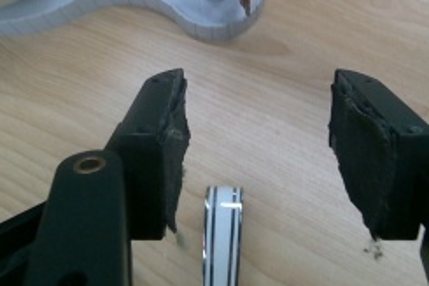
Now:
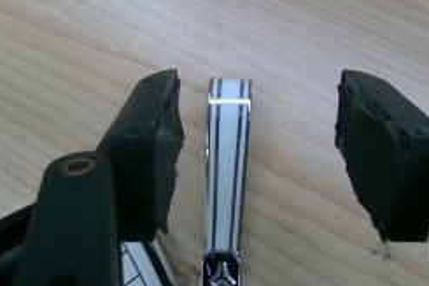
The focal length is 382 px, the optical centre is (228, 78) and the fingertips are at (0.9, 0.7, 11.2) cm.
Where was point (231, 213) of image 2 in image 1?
out of view
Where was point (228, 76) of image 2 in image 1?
[223, 181]
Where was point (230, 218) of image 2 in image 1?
out of view
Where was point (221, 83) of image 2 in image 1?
[216, 190]
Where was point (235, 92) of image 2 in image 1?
[229, 197]
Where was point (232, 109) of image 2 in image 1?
[226, 212]
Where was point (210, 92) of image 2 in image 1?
[207, 198]
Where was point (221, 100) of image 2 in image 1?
[216, 204]
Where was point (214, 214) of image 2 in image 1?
out of view
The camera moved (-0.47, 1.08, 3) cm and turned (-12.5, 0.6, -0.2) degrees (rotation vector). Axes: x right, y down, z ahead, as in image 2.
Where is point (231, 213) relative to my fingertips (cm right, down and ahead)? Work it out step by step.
Match in image 1: out of view, so can't triangulate
Depth by eye ≈ 15.5 cm
Right of the camera = (x − centre x) × depth ÷ focal length = (231 − 228) × 15.5 ÷ 382 = 0.1 cm
Down from the camera = (y − centre y) × depth ÷ focal length = (213 − 78) × 15.5 ÷ 382 = 5.5 cm
From the fingertips = (right, down, depth) − fingertips = (0.1, 5.5, 15.5) − (0.9, 0.7, 11.2) = (-0.8, 4.8, 4.3) cm
If I closed now, would that point be between the fingertips? no
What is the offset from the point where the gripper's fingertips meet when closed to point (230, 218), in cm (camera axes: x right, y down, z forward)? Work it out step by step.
Match in image 1: out of view, so can't triangulate
Depth by eye ≈ 15.5 cm
Right of the camera = (x − centre x) × depth ÷ focal length = (230 − 228) × 15.5 ÷ 382 = 0.1 cm
Down from the camera = (y − centre y) × depth ÷ focal length = (218 − 78) × 15.5 ÷ 382 = 5.7 cm
From the fingertips = (right, down, depth) − fingertips = (0.1, 5.7, 15.5) − (0.9, 0.7, 11.2) = (-0.8, 5.0, 4.3) cm
If I closed now, would that point be between the fingertips? no
